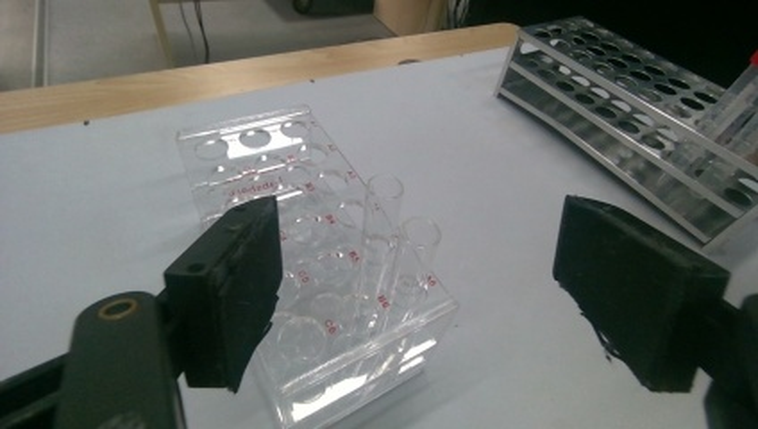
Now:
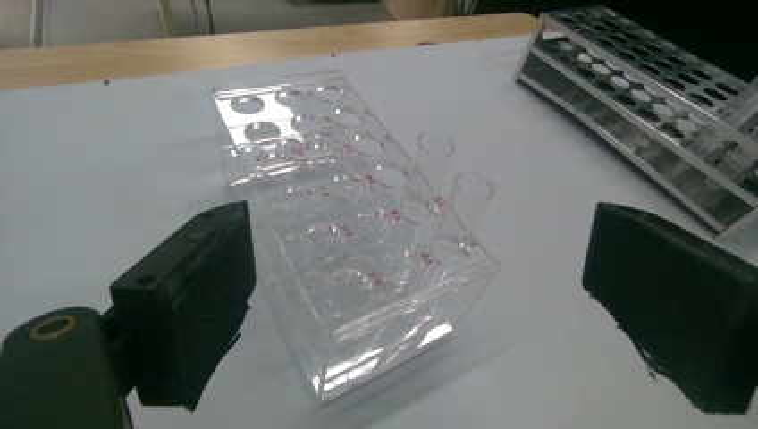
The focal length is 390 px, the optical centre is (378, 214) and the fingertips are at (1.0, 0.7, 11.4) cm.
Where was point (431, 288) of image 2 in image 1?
[386, 334]
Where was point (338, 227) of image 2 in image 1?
[295, 274]
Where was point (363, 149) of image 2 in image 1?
[327, 186]
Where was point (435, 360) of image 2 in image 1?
[408, 395]
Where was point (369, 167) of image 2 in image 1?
[330, 206]
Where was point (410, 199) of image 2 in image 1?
[369, 239]
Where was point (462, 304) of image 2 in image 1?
[428, 341]
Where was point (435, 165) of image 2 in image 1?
[388, 207]
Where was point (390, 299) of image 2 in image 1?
[346, 346]
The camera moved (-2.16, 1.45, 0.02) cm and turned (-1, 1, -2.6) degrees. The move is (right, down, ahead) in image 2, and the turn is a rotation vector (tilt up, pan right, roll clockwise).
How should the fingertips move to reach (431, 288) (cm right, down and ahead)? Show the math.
Match in image 1: (386, 334)
Lens distortion: small
With the camera's turn undone = (386, 334) rotated by (1, -1, 2.6) degrees = (374, 327)
Disparity in x = 374 - 431 = -57 px
Pixels from centre = 374 - 378 = -4 px
Depth = (focal length * move right - pixels from centre * move ahead) / disparity = (390 * (-2.16) - (-4) * 0.02) / (-57) = (-842.4 - (-0.08)) / (-57) = -842.32 / (-57) = 14.8 cm
Right of the camera = (x - centre x) * depth / focal length = (431 - 378) * 14.8 / 390 = 2.0 cm
Down from the camera = (y - centre y) * depth / focal length = (288 - 214) * 14.8 / 390 = 2.8 cm
From the fingertips = (right, down, depth) - fingertips = (2.0, 2.8, 14.8) - (1.0, 0.7, 11.4) = (1.0, 2.1, 3.4) cm
Between the fingers? no
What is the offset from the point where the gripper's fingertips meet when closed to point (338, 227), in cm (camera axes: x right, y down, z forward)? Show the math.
Match in image 1: (295, 274)
Lens distortion: small
With the camera's turn undone = (295, 274) rotated by (1, -1, 2.6) degrees = (286, 263)
Disparity in x = 286 - 338 = -52 px
Pixels from centre = 286 - 378 = -92 px
Depth = (focal length * move right - pixels from centre * move ahead) / disparity = (390 * (-2.16) - (-92) * 0.02) / (-52) = (-842.4 - (-1.84)) / (-52) = -840.56 / (-52) = 16.2 cm
Right of the camera = (x - centre x) * depth / focal length = (338 - 378) * 16.2 / 390 = -1.7 cm
Down from the camera = (y - centre y) * depth / focal length = (227 - 214) * 16.2 / 390 = 0.5 cm
From the fingertips = (right, down, depth) - fingertips = (-1.7, 0.5, 16.2) - (1.0, 0.7, 11.4) = (-2.7, -0.2, 4.8) cm
Between the fingers? no
